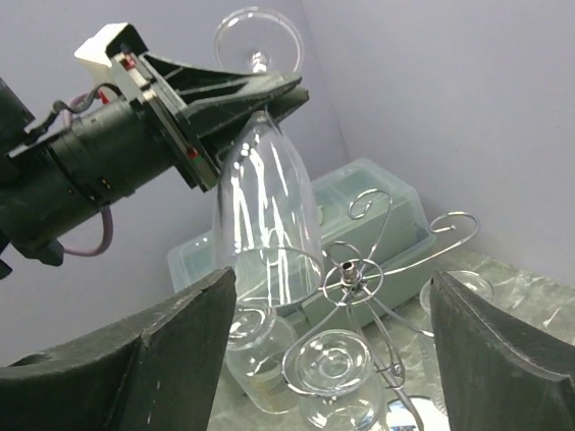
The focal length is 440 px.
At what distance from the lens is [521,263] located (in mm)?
750

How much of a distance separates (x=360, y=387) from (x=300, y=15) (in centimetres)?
77.4

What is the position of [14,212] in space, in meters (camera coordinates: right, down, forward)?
(-0.165, -0.002, 0.295)

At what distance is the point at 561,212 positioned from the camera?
62.8 centimetres

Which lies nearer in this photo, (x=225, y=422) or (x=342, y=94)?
(x=225, y=422)

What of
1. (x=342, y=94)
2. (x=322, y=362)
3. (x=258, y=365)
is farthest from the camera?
(x=342, y=94)

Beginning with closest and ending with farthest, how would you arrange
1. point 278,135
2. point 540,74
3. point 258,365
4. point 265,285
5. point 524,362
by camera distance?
point 524,362 → point 265,285 → point 278,135 → point 258,365 → point 540,74

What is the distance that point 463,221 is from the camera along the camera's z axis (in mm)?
815

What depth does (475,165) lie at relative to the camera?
725 mm

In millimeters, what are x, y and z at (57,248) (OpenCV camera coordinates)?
(-159, 23, 332)

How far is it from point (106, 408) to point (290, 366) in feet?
0.855

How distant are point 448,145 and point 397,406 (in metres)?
0.441

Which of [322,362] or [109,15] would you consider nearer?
[322,362]

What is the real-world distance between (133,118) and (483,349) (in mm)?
269

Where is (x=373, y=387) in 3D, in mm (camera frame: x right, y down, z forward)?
(63, 125, 312)

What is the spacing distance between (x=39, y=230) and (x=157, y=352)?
249mm

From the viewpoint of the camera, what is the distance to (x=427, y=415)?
23.03 inches

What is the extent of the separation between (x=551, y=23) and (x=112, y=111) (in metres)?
0.512

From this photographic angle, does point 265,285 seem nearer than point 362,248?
Yes

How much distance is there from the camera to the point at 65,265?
2.505 feet

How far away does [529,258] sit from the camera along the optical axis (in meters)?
0.724

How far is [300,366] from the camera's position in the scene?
319 mm

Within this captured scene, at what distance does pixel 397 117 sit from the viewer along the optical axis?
32.43 inches
